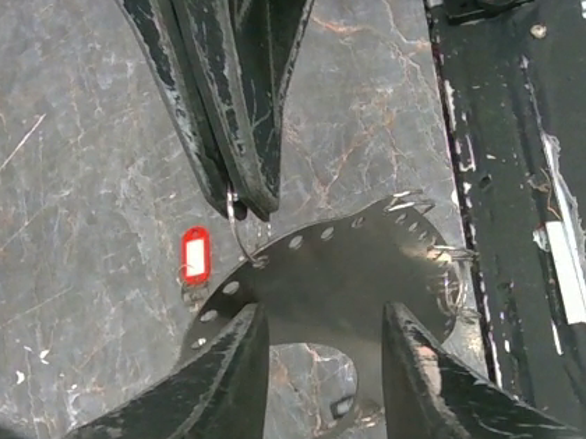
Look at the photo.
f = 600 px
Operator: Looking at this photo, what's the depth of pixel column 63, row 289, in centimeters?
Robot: 50
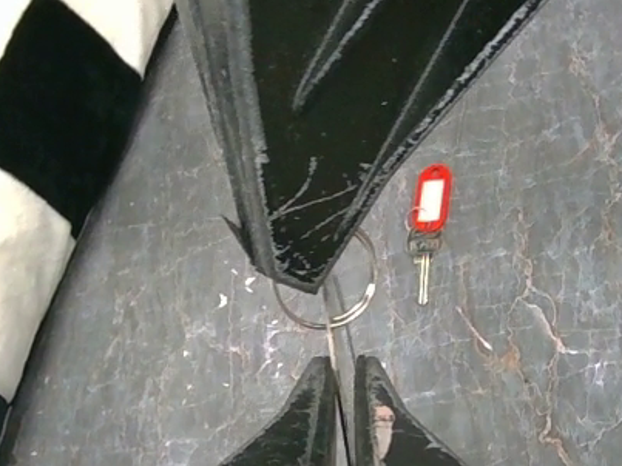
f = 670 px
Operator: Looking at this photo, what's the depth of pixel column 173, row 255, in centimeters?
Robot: 53
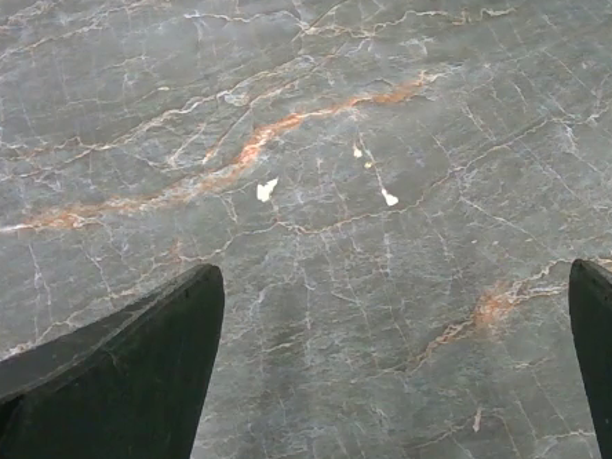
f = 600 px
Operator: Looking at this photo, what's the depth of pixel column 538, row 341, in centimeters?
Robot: 19
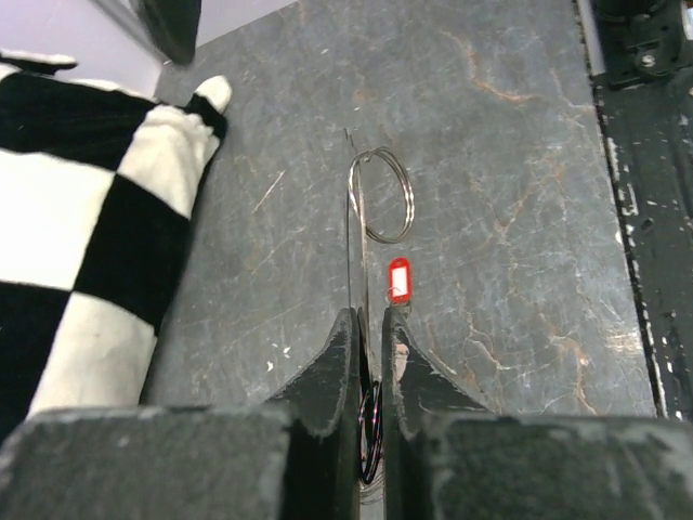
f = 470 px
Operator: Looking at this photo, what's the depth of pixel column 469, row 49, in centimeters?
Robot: 54
